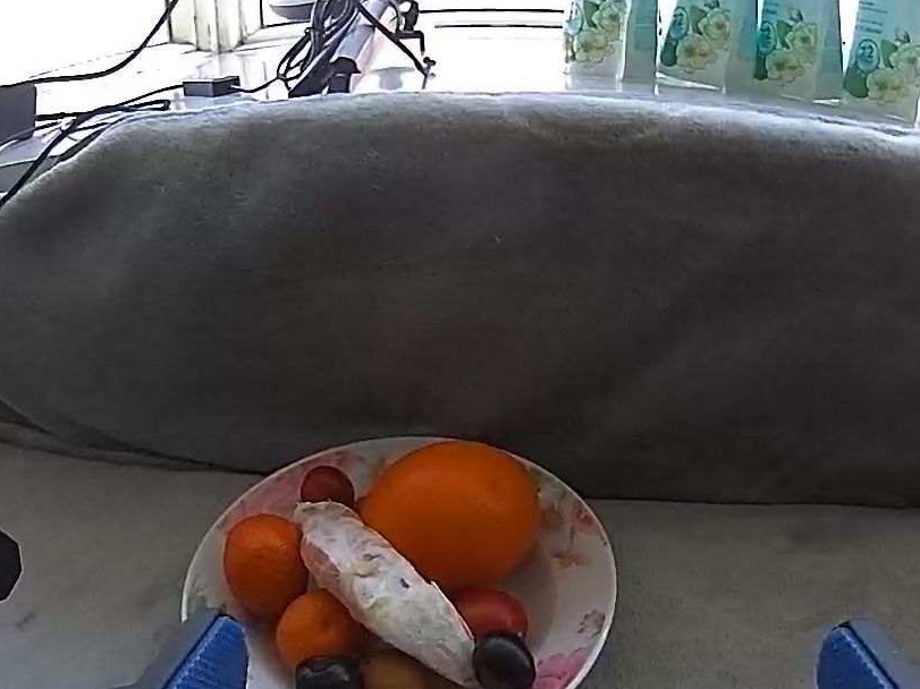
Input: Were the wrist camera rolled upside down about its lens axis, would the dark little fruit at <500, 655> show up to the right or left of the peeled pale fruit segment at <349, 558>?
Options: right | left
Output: left
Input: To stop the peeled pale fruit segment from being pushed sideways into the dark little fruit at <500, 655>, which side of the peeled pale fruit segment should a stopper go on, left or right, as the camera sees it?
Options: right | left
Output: right
